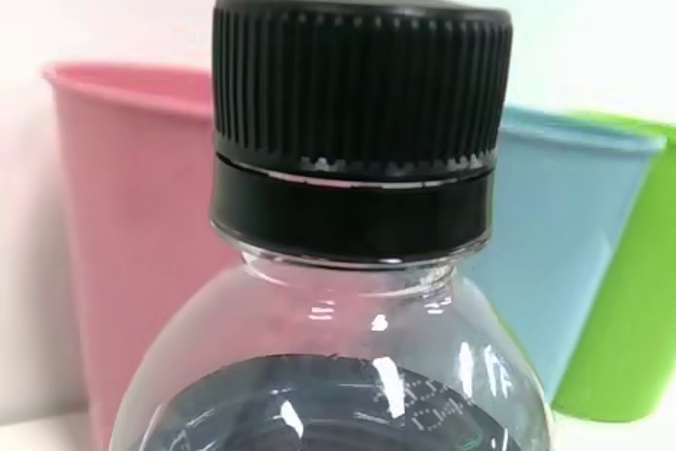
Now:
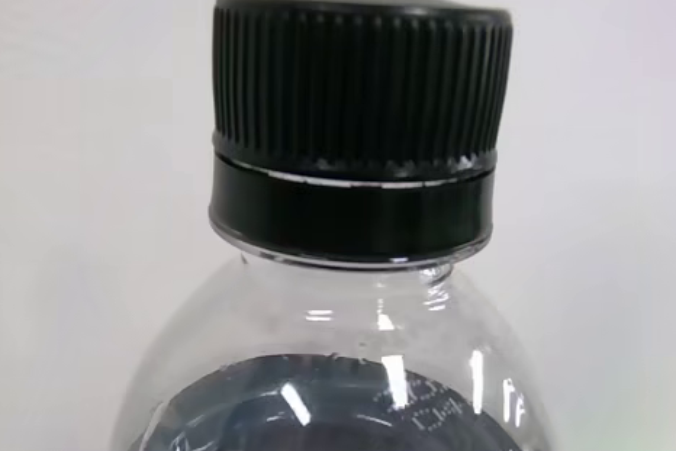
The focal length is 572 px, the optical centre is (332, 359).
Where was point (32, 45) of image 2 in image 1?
out of view
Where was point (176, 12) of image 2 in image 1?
out of view
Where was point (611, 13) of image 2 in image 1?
out of view
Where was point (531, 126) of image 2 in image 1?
out of view
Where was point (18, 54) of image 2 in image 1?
out of view
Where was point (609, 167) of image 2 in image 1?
out of view
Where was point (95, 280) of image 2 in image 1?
out of view
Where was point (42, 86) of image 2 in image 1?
out of view
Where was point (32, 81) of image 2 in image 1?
out of view
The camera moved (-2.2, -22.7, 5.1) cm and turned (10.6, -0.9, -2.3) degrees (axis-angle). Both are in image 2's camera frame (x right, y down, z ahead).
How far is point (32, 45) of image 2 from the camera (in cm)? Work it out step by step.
Same point in image 1: out of view, so can't triangulate
Depth ≈ 23.0 cm
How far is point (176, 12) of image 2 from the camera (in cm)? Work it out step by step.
Same point in image 1: out of view, so can't triangulate
Depth ≈ 24.1 cm
